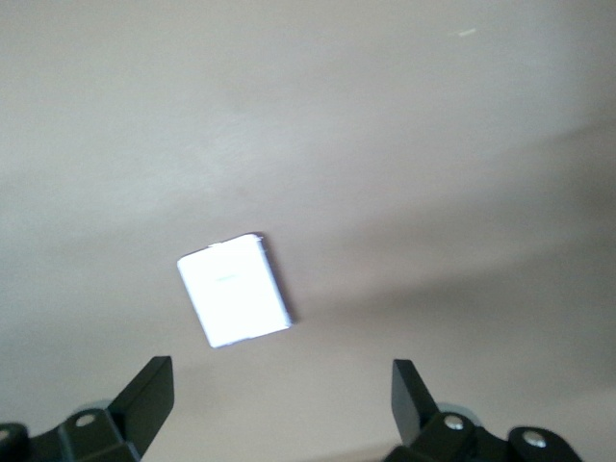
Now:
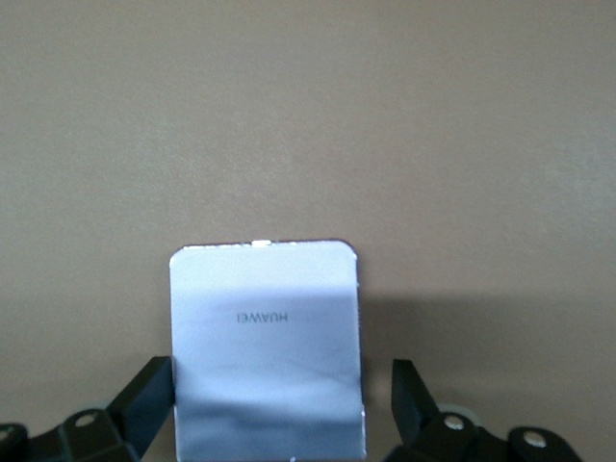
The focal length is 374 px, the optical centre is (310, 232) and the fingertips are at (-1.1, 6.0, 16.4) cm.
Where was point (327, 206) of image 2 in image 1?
[245, 214]
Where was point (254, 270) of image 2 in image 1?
[214, 261]
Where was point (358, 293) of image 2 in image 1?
[267, 254]
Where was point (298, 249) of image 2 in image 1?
[232, 244]
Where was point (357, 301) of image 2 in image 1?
[267, 259]
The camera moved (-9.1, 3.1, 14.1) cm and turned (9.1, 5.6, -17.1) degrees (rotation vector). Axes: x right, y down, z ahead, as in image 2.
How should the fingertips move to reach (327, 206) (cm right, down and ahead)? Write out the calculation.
Same point in image 1: (245, 214)
Lens distortion: small
With the camera's turn undone = (245, 214) rotated by (-9.1, -5.6, 17.1) degrees = (206, 249)
Parallax in x = 206 - 327 = -121 px
Pixels from centre = 206 - 310 = -104 px
Depth = (focal length * move right - pixels from centre * move ahead) / parallax = (374 * (-9.1) - (-104) * 14.1) / (-121) = (-3403.4 - (-1466.4)) / (-121) = -1937 / (-121) = 16.0 cm
Right of the camera = (x - centre x) * depth / focal length = (327 - 310) * 16.0 / 374 = 0.7 cm
Down from the camera = (y - centre y) * depth / focal length = (206 - 232) * 16.0 / 374 = -1.1 cm
Offset = (right, down, depth) - fingertips = (0.7, -1.1, 16.0) - (-1.1, 6.0, 16.4) = (1.8, -7.1, -0.4) cm
Is that point where the fingertips would close? no
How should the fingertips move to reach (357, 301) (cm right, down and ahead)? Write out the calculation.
Same point in image 1: (267, 259)
Lens distortion: small
With the camera's turn undone = (267, 259) rotated by (-9.1, -5.6, 17.1) degrees = (213, 300)
Parallax in x = 213 - 357 = -144 px
Pixels from centre = 213 - 310 = -97 px
Depth = (focal length * move right - pixels from centre * move ahead) / parallax = (374 * (-9.1) - (-97) * 14.1) / (-144) = (-3403.4 - (-1367.7)) / (-144) = -2035.7 / (-144) = 14.1 cm
Right of the camera = (x - centre x) * depth / focal length = (357 - 310) * 14.1 / 374 = 1.8 cm
Down from the camera = (y - centre y) * depth / focal length = (301 - 232) * 14.1 / 374 = 2.6 cm
Offset = (right, down, depth) - fingertips = (1.8, 2.6, 14.1) - (-1.1, 6.0, 16.4) = (2.9, -3.4, -2.3) cm
Is that point where the fingertips would close? no
